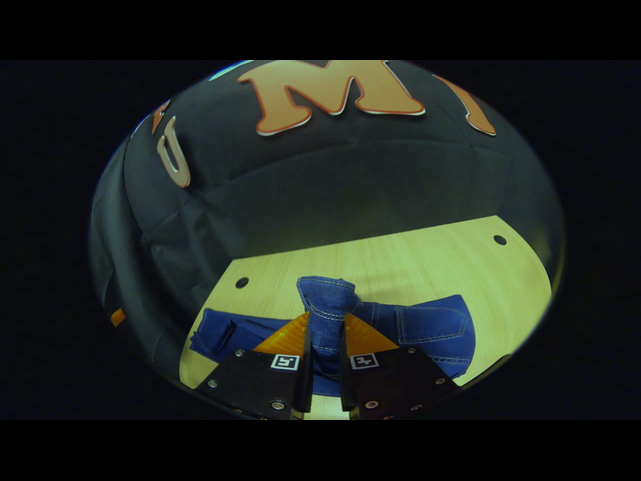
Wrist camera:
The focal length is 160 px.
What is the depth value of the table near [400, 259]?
351 mm
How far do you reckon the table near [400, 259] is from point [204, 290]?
760 mm
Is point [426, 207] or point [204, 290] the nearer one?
point [426, 207]
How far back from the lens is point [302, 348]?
79 mm
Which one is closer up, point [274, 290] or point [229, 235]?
point [274, 290]
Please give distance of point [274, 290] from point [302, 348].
339 mm
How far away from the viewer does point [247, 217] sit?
446 mm
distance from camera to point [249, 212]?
433 mm
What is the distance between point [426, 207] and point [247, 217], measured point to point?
535 mm
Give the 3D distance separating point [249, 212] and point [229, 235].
138 mm
